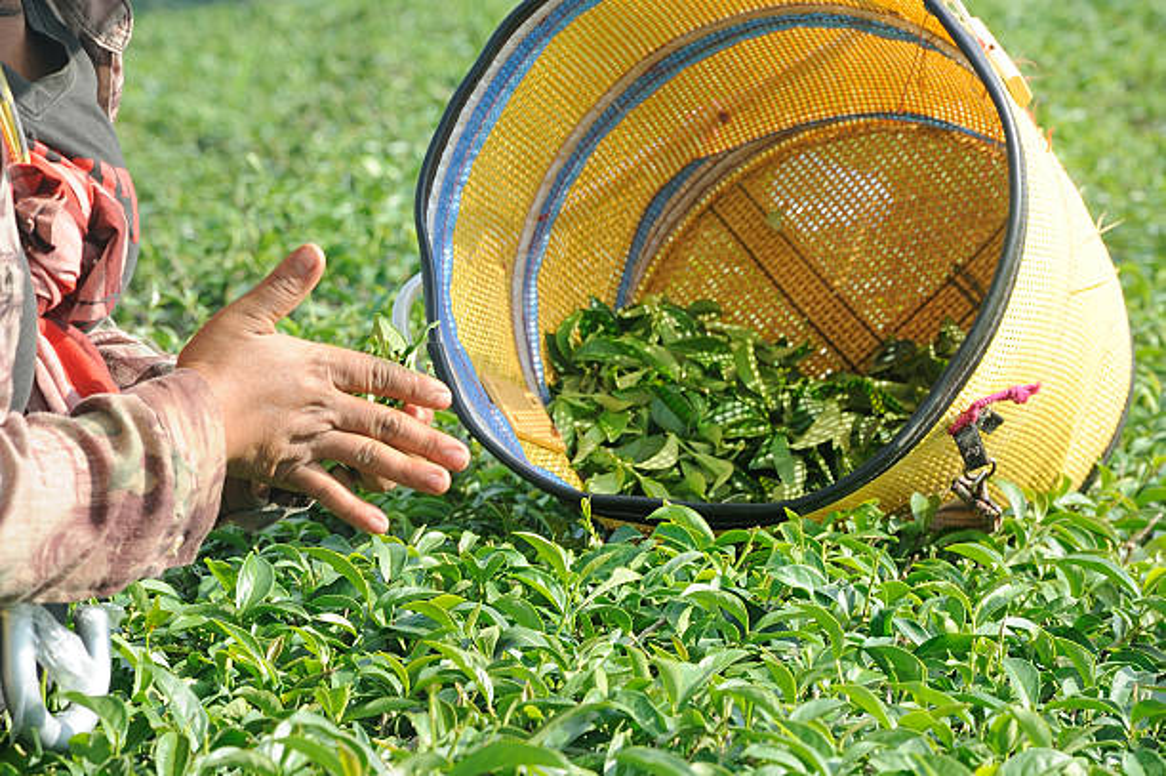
Guess how far the camouflage sleeve at column 157, row 365 is from the lens. Measure in m.
=> 1.25 m
